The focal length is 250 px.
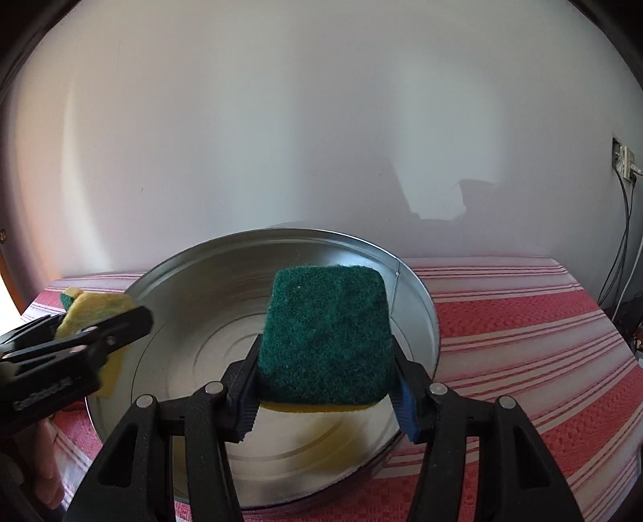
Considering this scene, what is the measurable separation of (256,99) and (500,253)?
16.05 inches

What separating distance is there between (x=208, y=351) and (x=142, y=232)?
265mm

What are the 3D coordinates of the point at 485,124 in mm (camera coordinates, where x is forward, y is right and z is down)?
(217, 209, -197)

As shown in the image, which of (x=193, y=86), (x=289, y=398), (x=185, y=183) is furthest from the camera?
(x=185, y=183)

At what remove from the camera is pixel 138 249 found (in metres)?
0.330

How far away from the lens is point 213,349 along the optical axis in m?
0.193

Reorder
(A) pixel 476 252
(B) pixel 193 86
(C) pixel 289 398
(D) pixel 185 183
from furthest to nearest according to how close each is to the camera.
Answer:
(A) pixel 476 252 > (D) pixel 185 183 > (B) pixel 193 86 > (C) pixel 289 398

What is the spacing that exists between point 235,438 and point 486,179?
0.366 meters

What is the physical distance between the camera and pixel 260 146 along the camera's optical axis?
0.254 metres

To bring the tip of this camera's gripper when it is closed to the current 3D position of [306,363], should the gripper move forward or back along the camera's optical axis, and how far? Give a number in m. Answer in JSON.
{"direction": "back", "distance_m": 0.039}

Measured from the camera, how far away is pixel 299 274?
0.114 metres

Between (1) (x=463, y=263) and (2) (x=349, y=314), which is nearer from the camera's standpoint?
(2) (x=349, y=314)

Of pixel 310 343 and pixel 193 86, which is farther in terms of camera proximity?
pixel 193 86

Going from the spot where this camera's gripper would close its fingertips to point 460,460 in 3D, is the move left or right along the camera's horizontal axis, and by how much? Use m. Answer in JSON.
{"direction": "right", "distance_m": 0.035}

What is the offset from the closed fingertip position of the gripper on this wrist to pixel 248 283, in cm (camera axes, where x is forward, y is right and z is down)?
(11.1, -7.6, -3.1)

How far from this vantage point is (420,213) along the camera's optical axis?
293 mm

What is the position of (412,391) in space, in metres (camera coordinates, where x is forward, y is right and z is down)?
(0.076, 0.031, 0.040)

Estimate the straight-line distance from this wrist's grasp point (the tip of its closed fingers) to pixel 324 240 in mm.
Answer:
132

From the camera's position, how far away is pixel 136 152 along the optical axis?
0.244 metres

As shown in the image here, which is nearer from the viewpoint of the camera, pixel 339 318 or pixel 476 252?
pixel 339 318

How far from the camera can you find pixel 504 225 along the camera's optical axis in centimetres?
29.1

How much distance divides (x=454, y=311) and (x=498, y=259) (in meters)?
0.161

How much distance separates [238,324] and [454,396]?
0.191 meters

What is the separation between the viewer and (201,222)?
0.307m

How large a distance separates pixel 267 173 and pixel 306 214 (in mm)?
71

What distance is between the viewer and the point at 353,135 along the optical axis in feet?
0.806

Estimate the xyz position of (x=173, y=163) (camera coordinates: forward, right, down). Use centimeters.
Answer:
(25.9, -20.0, -15.3)
